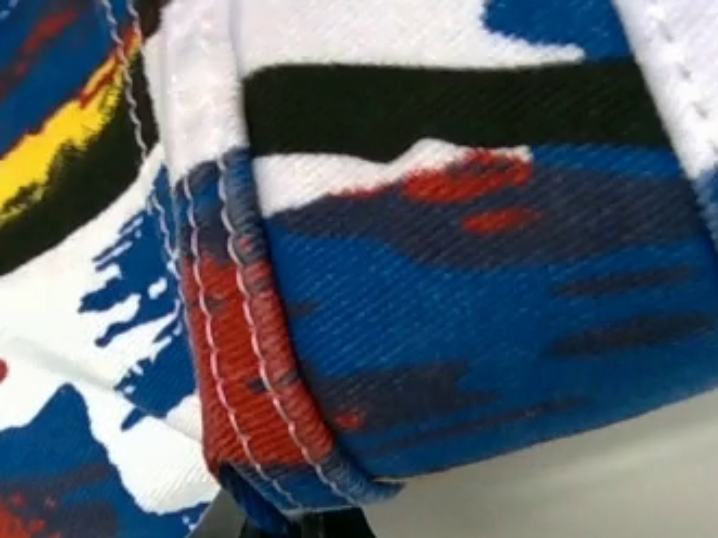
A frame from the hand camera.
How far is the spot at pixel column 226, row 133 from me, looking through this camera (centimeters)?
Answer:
Around 9.5 cm.
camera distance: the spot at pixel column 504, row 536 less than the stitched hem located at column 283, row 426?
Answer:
no
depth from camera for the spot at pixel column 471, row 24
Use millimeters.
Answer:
I'd estimate 92 mm.
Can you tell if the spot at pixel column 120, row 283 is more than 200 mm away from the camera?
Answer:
no
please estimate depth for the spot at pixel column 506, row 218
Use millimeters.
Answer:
Estimated at 91 mm.
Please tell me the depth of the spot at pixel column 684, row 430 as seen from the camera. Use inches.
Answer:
Roughly 6.5 in.
